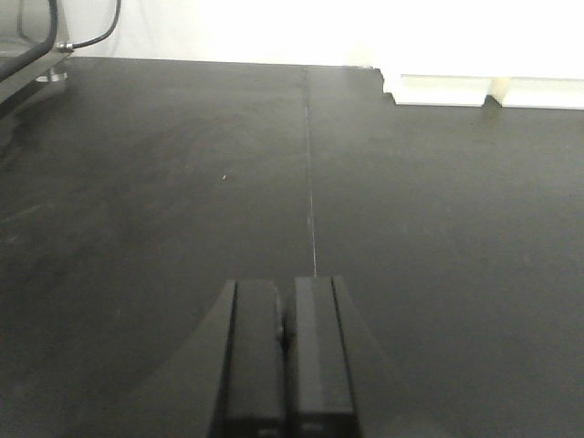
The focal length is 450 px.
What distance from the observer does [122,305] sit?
319 millimetres

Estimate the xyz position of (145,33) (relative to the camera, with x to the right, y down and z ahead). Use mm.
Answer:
(-256, -307, 837)

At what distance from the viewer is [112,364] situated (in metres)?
0.278

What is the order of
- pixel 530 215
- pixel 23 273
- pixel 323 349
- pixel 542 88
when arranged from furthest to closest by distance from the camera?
1. pixel 542 88
2. pixel 530 215
3. pixel 23 273
4. pixel 323 349

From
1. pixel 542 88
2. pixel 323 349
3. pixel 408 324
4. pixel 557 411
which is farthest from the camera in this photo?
pixel 542 88

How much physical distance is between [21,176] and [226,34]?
0.495 metres

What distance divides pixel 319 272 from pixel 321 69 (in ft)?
1.776

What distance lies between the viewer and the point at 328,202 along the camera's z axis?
0.439 metres

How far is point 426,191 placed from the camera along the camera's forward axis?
1.531 feet

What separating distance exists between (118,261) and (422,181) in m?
0.315

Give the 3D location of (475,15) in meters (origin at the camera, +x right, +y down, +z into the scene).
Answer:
(0.299, -0.285, 0.708)

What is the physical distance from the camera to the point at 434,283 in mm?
349

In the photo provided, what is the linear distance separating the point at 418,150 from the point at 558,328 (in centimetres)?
27.8

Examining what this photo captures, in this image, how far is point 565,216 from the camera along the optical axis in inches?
17.38

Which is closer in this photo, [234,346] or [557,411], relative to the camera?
[234,346]

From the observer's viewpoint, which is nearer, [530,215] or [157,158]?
[530,215]

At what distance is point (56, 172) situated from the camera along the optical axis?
0.474 meters

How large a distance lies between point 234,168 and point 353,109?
0.245m

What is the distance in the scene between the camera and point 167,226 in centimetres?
39.8

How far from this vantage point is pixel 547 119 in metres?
0.649

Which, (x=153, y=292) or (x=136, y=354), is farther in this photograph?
(x=153, y=292)

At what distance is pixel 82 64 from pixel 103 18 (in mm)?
95

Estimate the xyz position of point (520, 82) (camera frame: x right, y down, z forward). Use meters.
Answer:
(0.335, -0.164, 0.642)
